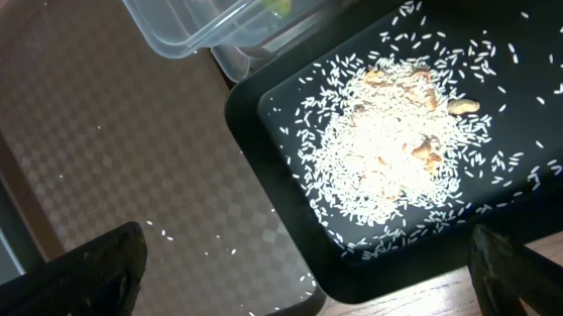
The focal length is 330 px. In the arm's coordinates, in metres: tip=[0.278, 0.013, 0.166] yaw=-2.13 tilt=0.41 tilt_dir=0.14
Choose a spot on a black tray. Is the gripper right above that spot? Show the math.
Black tray: at (255, 125)
Where the gripper would land: (362, 151)
Gap right in the image ≈ -0.089 m
Gap up in the image ≈ 0.018 m
Image right, in the arm's axes = (cos(yaw), sin(yaw)) = (cos(-2.13), sin(-2.13)) = (-0.531, -0.848)
Image up, in the arm's axes = (-sin(yaw), cos(yaw)) = (0.848, -0.531)
Move = gap right * image right + gap up * image up = -0.089 * (-0.531, -0.848) + 0.018 * (0.848, -0.531) = (0.063, 0.066) m
Target = tip + move = (0.278, 0.013) + (0.063, 0.066) = (0.341, 0.079) m
Length of the move = sqrt(0.063^2 + 0.066^2) = 0.091 m
Lined up (within 0.02 m)? 0.091 >= 0.02, so no
